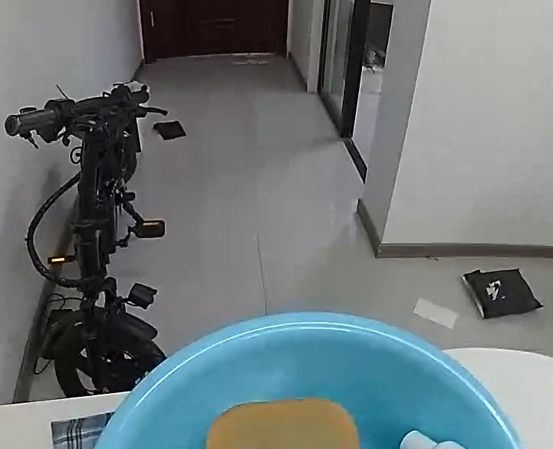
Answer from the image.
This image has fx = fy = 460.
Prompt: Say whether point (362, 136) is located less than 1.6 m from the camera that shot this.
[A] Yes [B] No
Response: B

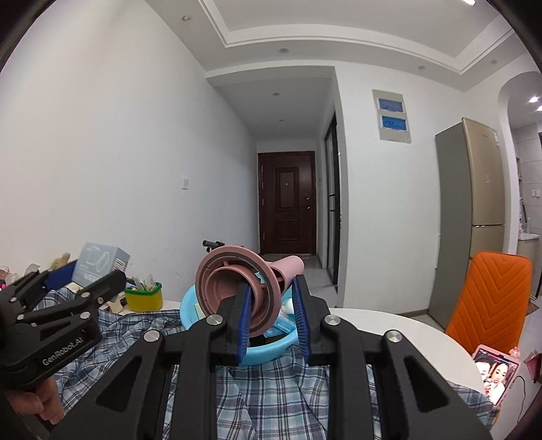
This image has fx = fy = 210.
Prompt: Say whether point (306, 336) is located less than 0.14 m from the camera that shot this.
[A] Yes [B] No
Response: A

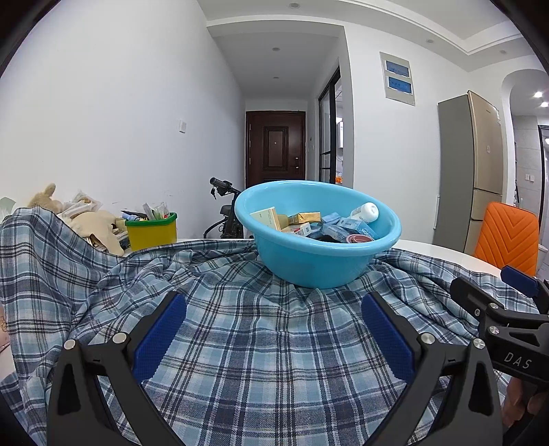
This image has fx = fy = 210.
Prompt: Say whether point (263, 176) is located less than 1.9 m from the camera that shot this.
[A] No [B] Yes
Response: A

